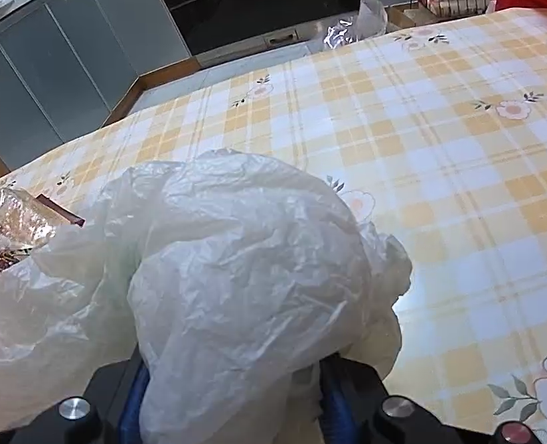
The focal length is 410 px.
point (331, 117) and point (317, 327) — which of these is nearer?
point (317, 327)

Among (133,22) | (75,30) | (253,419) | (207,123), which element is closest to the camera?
(253,419)

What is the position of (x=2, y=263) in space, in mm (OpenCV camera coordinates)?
(-202, 31, 256)

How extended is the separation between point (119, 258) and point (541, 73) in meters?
0.385

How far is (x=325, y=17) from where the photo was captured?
1.732 m

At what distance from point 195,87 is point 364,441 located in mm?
1928

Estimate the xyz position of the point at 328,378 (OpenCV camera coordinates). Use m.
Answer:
(0.013, 0.035, 0.088)

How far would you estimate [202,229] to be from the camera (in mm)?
97

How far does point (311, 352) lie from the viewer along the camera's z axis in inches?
3.25

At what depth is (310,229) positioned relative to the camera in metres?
0.095

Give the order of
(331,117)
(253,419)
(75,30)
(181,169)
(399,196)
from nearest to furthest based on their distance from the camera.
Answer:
(253,419) < (181,169) < (399,196) < (331,117) < (75,30)

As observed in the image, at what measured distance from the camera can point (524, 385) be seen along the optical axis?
0.500 ft

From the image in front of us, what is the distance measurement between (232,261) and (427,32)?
17.69 inches

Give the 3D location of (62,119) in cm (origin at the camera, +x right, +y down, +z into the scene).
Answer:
(-82.5, -41.2, 142.8)

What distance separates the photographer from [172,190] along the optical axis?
11.1cm

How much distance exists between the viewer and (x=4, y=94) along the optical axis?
113.5 centimetres

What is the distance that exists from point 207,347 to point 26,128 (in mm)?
1485

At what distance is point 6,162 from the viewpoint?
1136 millimetres

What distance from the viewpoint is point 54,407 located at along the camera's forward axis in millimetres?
72

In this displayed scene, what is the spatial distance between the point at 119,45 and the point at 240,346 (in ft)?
7.043

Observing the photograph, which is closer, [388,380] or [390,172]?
[388,380]

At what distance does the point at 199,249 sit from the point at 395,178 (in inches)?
8.32

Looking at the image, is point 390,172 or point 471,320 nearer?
point 471,320
